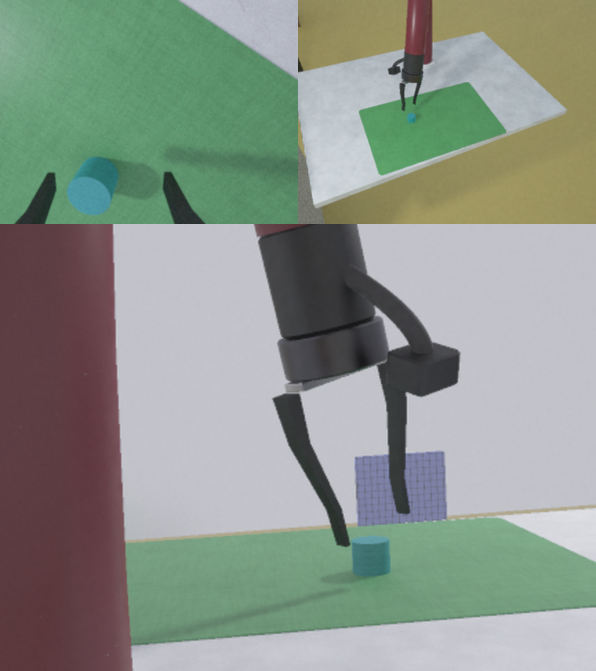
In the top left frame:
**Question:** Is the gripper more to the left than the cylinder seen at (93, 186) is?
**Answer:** No.

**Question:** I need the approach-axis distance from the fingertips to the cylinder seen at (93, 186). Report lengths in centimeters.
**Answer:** ~1.9 centimeters.

